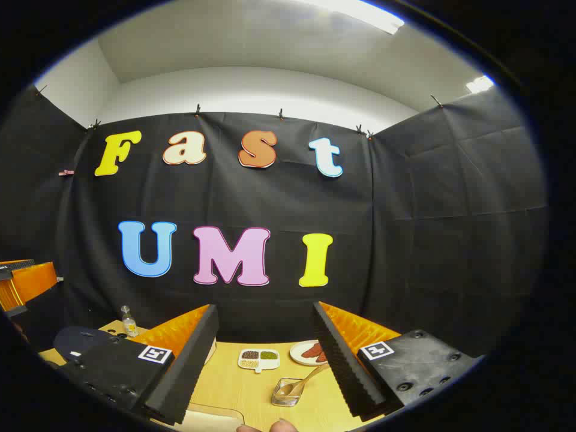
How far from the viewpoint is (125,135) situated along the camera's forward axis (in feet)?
2.393

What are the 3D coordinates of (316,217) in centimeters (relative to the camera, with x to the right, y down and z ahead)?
(14.9, 0.8, 99.5)

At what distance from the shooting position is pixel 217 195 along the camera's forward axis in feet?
2.860

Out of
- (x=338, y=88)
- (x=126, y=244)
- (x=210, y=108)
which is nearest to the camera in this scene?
(x=126, y=244)

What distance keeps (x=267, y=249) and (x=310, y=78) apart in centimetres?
184.9

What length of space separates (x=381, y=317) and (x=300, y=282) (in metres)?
0.541

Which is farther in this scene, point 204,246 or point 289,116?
point 289,116

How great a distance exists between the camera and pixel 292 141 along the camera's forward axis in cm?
104.2

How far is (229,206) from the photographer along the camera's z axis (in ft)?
2.883

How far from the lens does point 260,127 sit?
101.1 centimetres

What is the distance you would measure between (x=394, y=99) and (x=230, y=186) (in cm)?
245.2

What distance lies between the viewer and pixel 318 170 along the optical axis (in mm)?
1050

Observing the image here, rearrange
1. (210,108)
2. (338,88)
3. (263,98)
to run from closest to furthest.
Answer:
1. (210,108)
2. (263,98)
3. (338,88)

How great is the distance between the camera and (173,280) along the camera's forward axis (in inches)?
29.63

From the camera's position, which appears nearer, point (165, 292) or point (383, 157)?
point (165, 292)

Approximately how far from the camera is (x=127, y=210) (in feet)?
2.367

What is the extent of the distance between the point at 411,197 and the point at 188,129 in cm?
130.8

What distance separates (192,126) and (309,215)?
87.9 centimetres

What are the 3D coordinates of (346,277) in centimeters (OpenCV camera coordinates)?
(33.1, 37.8, 98.2)

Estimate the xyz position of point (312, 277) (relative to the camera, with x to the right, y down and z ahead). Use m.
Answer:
(0.131, 0.353, 0.933)

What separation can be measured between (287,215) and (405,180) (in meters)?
0.724

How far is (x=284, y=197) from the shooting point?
3.164ft

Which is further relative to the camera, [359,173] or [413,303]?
[359,173]
